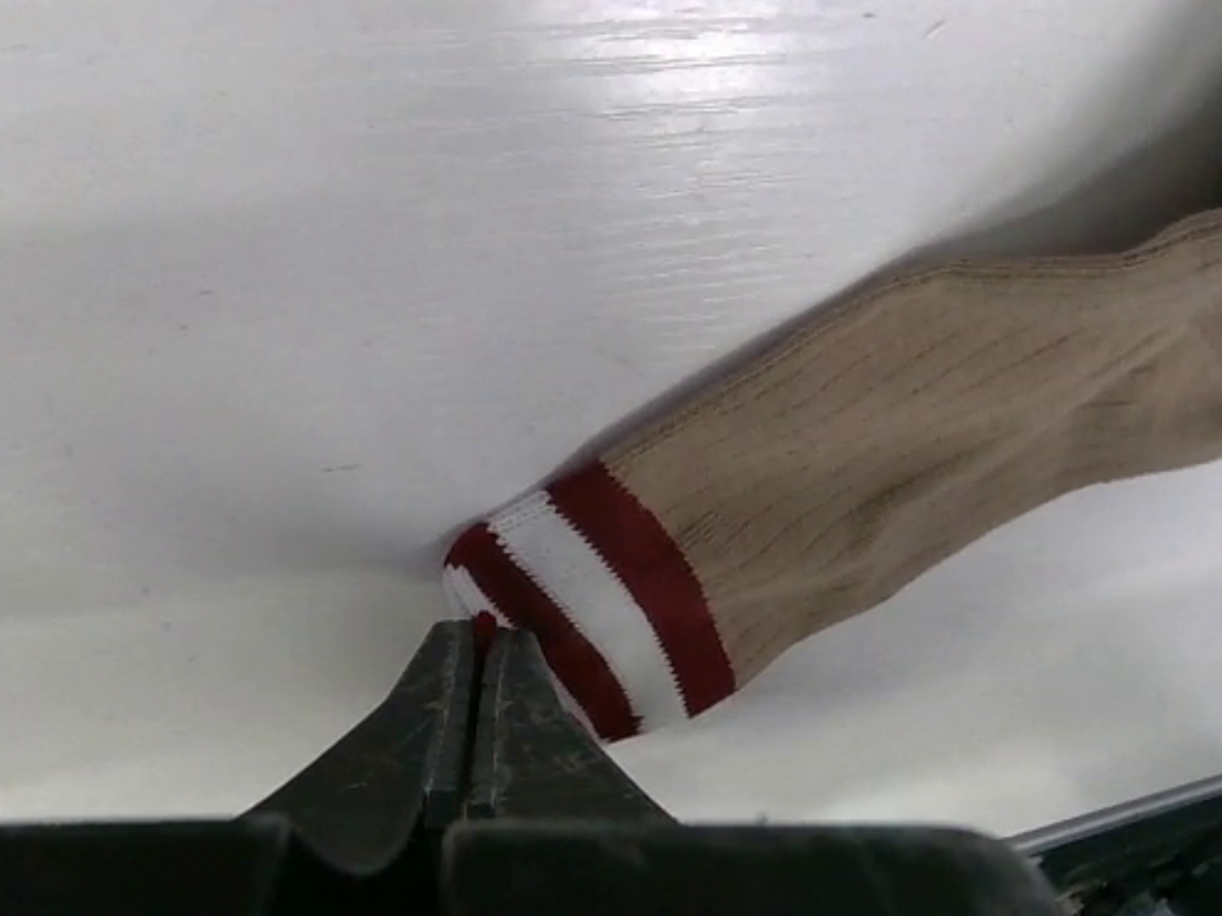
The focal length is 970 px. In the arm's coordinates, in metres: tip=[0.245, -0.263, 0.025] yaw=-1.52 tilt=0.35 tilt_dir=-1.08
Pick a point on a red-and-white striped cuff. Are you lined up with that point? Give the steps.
Red-and-white striped cuff: at (578, 566)
Going straight down, the gripper lands at: (467, 598)
Gap right in the image: about 0.017 m
Gap up in the image: about 0.005 m
Image right, in the arm's axes = (cos(yaw), sin(yaw)) = (cos(-1.52), sin(-1.52)) = (0.051, -0.999)
Image up, in the arm's axes = (-sin(yaw), cos(yaw)) = (0.999, 0.051)
Move = gap right * image right + gap up * image up = 0.017 * (0.051, -0.999) + 0.005 * (0.999, 0.051) = (0.006, -0.017) m
Target = tip + move = (0.245, -0.263) + (0.006, -0.017) = (0.251, -0.280) m
Distance to move = sqrt(0.006^2 + (-0.017)^2) = 0.018 m
Lined up (within 0.02 m)? 0.018 < 0.02, so yes
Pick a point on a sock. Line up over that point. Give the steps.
Sock: at (956, 398)
Going straight down, the gripper lands at: (467, 598)
Gap right in the image: about 0.078 m
Gap up in the image: about 0.026 m
Image right, in the arm's axes = (cos(yaw), sin(yaw)) = (cos(-1.52), sin(-1.52)) = (0.051, -0.999)
Image up, in the arm's axes = (-sin(yaw), cos(yaw)) = (0.999, 0.051)
Move = gap right * image right + gap up * image up = 0.078 * (0.051, -0.999) + 0.026 * (0.999, 0.051) = (0.030, -0.077) m
Target = tip + move = (0.245, -0.263) + (0.030, -0.077) = (0.275, -0.340) m
Distance to move = sqrt(0.030^2 + (-0.077)^2) = 0.083 m
Already lined up (within 0.02 m)? 0.083 >= 0.02, so no
